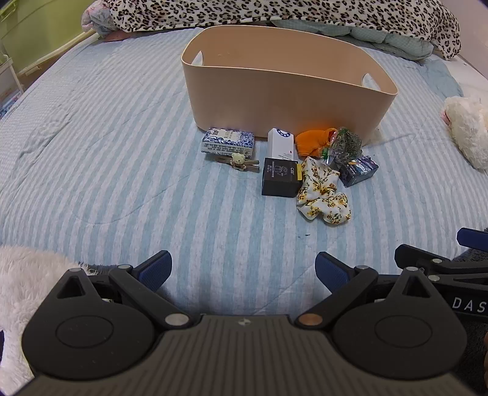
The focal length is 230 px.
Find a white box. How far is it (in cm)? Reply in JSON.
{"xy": [281, 143], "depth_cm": 28.5}
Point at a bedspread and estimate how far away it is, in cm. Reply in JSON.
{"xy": [121, 152], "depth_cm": 30.1}
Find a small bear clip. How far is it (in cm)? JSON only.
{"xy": [239, 162], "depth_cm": 27.5}
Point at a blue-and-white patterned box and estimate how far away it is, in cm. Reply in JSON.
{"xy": [228, 143], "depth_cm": 26.9}
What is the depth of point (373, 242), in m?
0.233
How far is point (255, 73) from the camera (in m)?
0.220
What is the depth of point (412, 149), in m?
0.318
